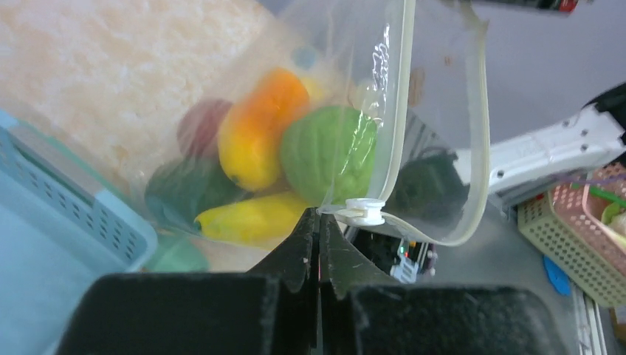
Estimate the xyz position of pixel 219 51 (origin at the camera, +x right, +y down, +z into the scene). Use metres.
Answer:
(-0.160, -0.204, 0.514)

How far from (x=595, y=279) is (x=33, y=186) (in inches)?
37.18

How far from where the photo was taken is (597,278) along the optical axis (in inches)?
25.89

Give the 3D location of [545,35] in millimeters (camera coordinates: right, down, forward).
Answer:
(366, -229, 507)

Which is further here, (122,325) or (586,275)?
(586,275)

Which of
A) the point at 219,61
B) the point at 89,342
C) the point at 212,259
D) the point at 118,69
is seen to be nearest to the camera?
the point at 89,342

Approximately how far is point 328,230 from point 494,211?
27.10 inches

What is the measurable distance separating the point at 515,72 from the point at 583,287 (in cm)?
49.8

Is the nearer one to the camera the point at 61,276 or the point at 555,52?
the point at 61,276

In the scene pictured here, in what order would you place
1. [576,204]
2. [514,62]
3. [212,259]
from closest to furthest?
1. [212,259]
2. [514,62]
3. [576,204]

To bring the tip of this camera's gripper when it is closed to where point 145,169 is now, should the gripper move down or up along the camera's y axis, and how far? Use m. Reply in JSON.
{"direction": "up", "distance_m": 0.028}

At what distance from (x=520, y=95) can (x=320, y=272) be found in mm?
649

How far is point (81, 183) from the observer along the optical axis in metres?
0.254

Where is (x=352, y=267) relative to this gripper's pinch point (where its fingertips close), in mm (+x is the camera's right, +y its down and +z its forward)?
(9, 4, -67)

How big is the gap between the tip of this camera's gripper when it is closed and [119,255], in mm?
251

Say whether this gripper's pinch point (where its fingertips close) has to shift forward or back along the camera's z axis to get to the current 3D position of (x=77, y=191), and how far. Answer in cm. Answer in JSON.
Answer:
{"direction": "forward", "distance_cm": 11.4}

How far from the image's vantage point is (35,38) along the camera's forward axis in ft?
1.222

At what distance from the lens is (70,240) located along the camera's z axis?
0.966 ft

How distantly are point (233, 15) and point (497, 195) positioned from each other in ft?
2.188

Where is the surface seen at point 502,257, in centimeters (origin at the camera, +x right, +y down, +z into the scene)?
(36.1, 15.5, 62.0)

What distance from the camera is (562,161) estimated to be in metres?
0.367

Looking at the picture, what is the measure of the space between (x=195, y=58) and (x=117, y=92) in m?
0.132

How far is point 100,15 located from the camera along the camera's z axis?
1.419 ft

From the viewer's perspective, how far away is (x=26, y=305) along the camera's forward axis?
0.260 meters

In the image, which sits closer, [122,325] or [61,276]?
[122,325]

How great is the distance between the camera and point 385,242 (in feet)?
1.552

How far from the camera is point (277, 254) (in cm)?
9.3
